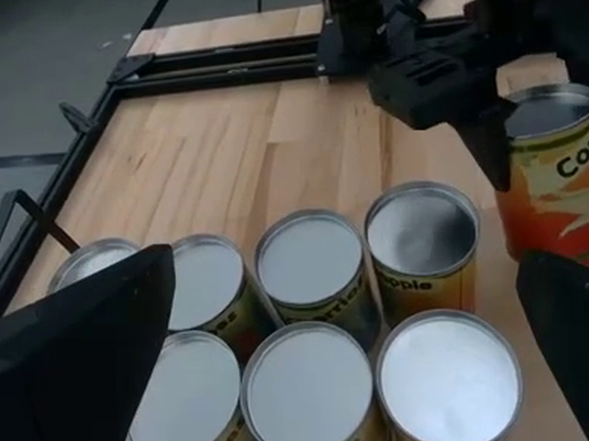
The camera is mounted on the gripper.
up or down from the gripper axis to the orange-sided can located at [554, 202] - Down
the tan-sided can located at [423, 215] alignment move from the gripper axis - Right: 5.7cm, down: 6.3cm
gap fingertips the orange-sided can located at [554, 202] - 22.6cm
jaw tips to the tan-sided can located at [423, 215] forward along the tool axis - 18.3cm
